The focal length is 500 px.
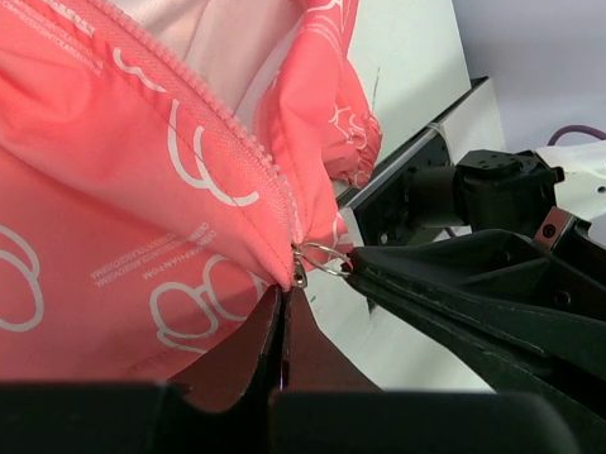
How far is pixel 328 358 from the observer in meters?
0.089

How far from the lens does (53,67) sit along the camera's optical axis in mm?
163

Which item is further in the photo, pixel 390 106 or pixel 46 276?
pixel 390 106

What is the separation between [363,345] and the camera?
0.492 meters

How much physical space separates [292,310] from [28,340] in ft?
0.348

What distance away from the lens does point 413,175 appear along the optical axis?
516 millimetres

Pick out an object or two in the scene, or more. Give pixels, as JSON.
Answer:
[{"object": "pink zipper teeth", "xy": [203, 89]}]

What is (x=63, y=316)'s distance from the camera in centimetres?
16.9

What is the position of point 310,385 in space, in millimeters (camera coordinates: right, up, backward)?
(1, -24, -76)

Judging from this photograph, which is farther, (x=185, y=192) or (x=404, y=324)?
(x=404, y=324)

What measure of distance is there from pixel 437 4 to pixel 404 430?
66.0 cm

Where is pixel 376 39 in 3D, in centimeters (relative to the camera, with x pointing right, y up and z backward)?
(7.5, 19.0, -50.5)

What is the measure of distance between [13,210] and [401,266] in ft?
0.448

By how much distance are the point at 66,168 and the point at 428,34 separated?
20.68 inches

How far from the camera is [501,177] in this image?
0.415 m

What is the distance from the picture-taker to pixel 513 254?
7.98 inches

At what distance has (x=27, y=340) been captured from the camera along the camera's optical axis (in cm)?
16.8

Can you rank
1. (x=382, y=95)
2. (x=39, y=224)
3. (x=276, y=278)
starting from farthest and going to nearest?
(x=382, y=95) > (x=39, y=224) > (x=276, y=278)
